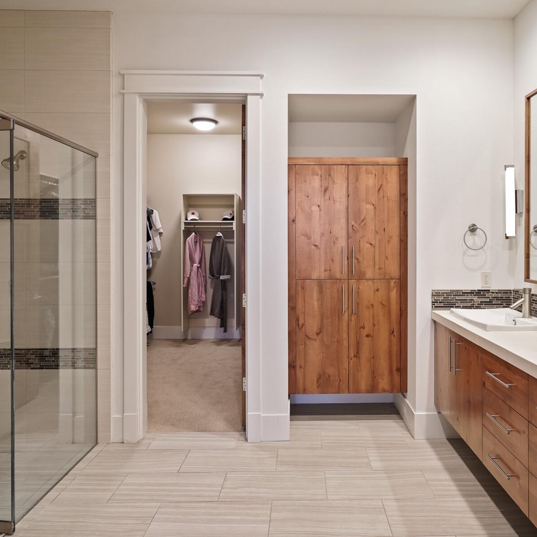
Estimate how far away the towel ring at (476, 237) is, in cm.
283.5
